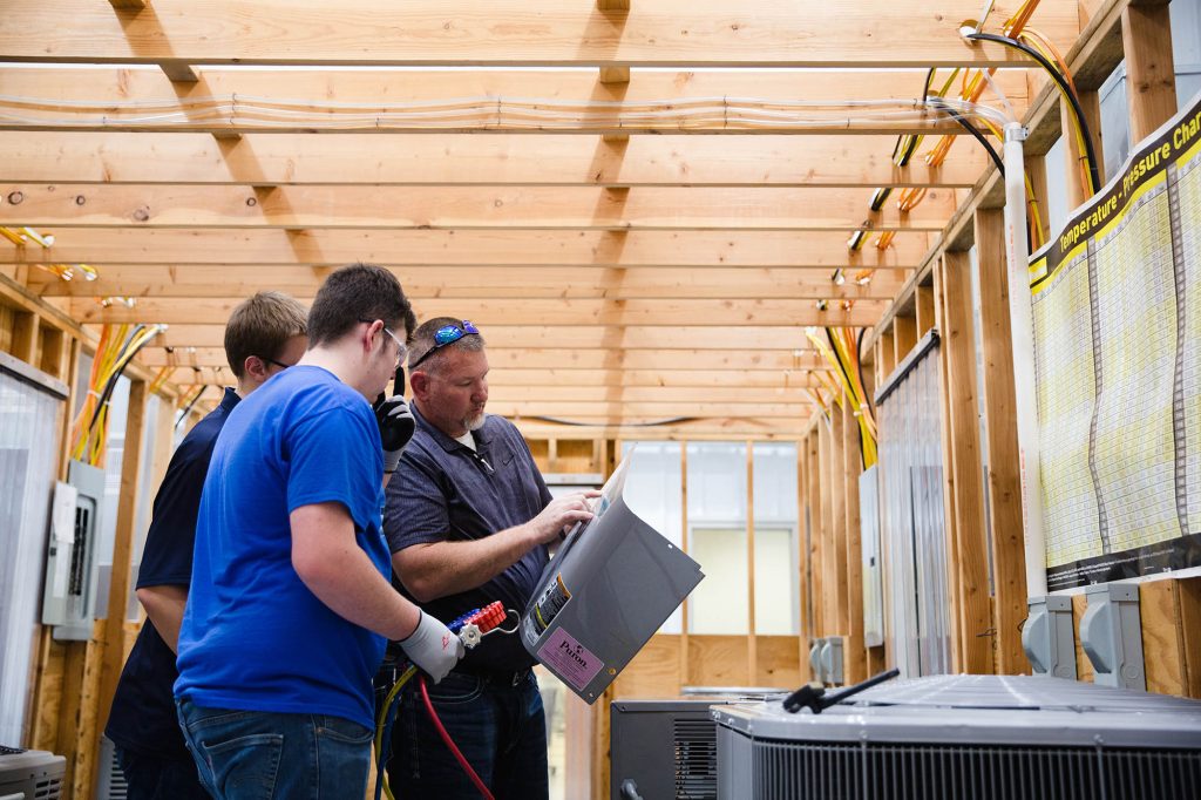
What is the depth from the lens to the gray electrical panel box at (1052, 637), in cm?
242.6
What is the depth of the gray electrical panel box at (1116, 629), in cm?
230.1
